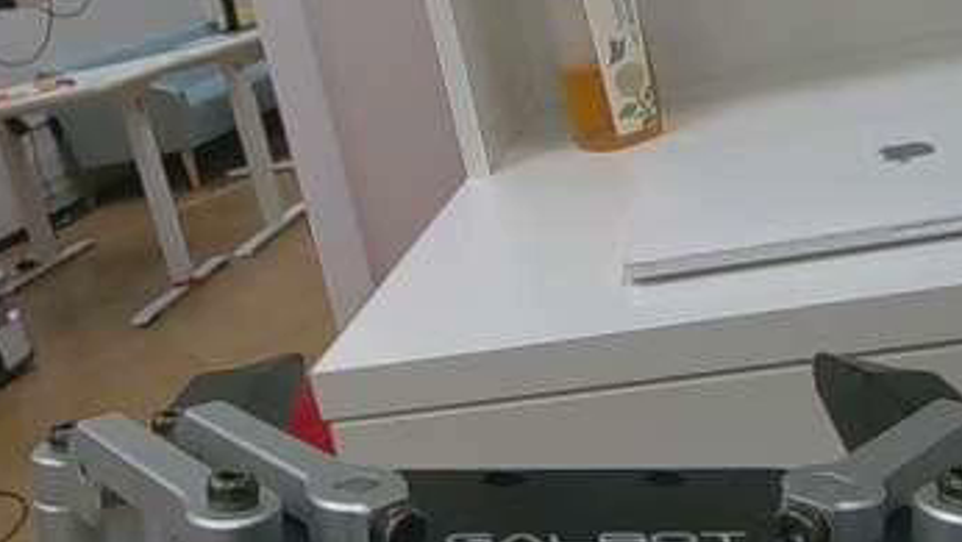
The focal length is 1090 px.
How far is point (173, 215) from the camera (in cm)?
343.7
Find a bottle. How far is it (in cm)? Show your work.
Position in the image: (607, 101)
Edge pixels: (550, 22), (635, 5)
Span in the image = √((635 - 550)² + (22 - 5)²) = 87 px
Real span ≈ 6.3 cm
Depth = focal length · real span / span in the image = 1090 · 6.3 / 87 = 78.9 cm
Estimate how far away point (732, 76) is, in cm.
98.7
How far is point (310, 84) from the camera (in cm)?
107.7
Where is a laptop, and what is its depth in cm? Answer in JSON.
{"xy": [768, 193], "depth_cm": 57.5}
